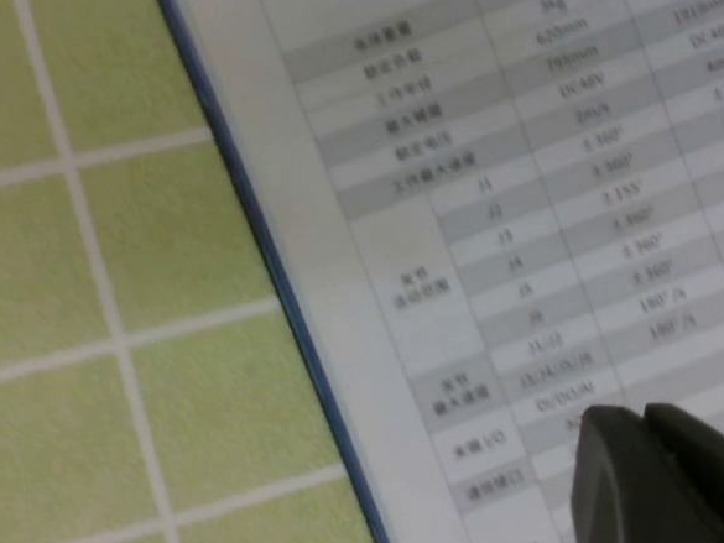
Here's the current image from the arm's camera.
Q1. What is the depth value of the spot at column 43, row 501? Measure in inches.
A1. about 7.1 inches

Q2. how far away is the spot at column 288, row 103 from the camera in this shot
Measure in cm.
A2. about 19.4 centimetres

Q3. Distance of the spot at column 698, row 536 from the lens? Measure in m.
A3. about 0.076 metres

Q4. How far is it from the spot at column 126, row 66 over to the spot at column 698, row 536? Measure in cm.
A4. about 16.6 centimetres

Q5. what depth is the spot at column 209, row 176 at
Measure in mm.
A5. about 190 millimetres

